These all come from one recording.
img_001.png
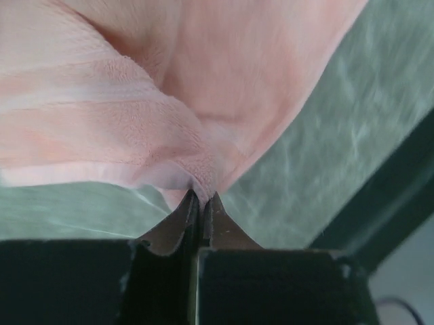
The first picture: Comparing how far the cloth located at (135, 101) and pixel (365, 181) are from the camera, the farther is pixel (365, 181).
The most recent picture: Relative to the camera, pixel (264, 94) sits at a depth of 207 mm.
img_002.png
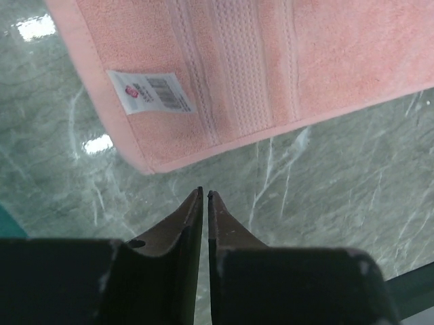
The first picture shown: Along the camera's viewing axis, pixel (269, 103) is 210 mm out.
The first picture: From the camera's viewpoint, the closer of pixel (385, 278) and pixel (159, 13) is pixel (159, 13).
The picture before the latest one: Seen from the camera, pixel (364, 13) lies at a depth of 200 mm.
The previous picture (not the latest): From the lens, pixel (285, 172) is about 258 mm away.
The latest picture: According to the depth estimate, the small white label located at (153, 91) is 170 mm from the camera.
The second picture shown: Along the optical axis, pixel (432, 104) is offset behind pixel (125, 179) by 37 mm.
